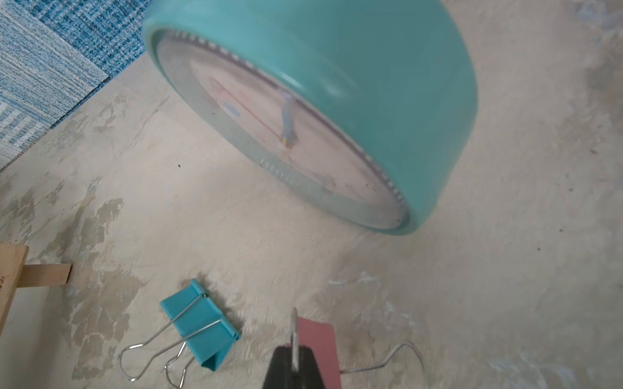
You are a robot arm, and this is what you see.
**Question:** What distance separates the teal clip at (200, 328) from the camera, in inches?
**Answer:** 6.6 inches

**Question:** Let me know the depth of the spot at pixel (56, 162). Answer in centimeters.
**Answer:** 33.6 centimeters

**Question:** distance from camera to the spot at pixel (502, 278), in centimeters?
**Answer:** 13.5 centimeters

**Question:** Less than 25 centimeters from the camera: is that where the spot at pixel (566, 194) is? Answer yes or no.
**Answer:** yes

